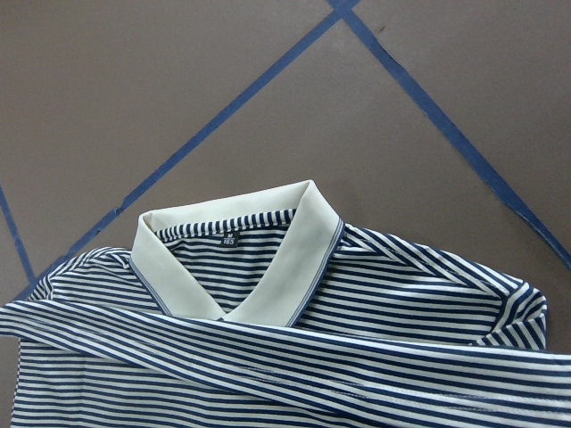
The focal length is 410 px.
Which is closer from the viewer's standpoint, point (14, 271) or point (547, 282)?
point (547, 282)

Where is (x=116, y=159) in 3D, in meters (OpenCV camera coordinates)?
(-0.164, -0.052, 0.398)

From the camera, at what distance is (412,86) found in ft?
0.98

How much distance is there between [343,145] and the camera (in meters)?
0.31

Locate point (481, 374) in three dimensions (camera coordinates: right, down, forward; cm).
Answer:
(11.4, 9.5, 24.2)

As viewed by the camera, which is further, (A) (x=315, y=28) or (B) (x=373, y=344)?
(A) (x=315, y=28)

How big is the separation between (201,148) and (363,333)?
205mm

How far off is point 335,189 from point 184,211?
132mm

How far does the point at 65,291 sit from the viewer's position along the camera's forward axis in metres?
0.39

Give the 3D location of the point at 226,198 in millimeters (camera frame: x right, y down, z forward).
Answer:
(-50, -12, 341)

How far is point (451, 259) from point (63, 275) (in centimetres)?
34.6

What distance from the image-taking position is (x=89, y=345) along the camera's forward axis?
0.36 meters

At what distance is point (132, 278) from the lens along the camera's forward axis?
364mm

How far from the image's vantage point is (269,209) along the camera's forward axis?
321 millimetres

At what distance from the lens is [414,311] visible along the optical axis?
274 mm

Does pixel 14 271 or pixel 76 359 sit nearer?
pixel 76 359

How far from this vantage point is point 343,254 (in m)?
0.29

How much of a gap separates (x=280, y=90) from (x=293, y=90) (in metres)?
0.01

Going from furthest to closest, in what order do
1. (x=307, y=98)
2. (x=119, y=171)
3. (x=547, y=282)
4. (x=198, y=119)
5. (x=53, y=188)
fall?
(x=53, y=188)
(x=119, y=171)
(x=198, y=119)
(x=307, y=98)
(x=547, y=282)

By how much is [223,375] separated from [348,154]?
0.625 feet

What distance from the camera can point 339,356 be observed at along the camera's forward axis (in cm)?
27.6

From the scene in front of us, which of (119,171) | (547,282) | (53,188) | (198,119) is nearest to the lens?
(547,282)

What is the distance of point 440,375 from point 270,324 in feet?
0.40
